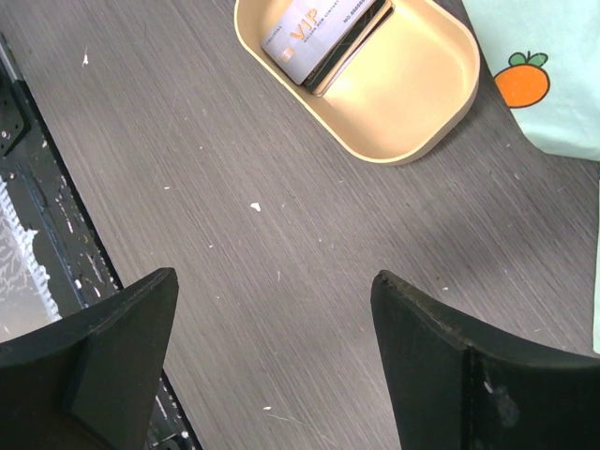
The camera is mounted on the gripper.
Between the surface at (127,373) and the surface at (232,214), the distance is 28cm.
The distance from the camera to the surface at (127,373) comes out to 10cm.
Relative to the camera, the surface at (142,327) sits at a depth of 11cm.
